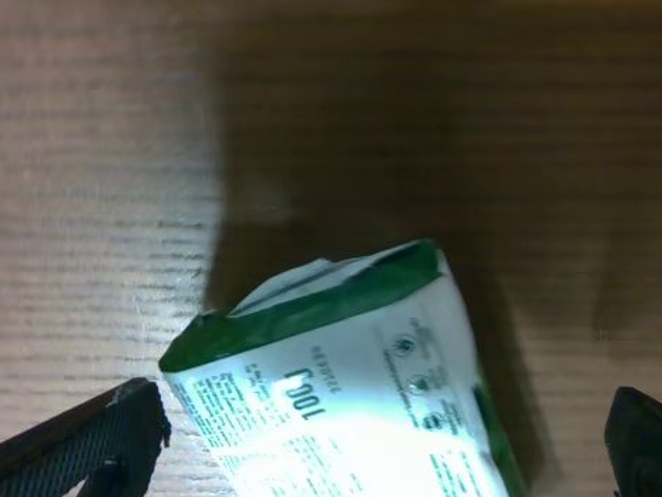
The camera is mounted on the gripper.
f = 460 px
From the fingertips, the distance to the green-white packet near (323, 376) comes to 22 mm.
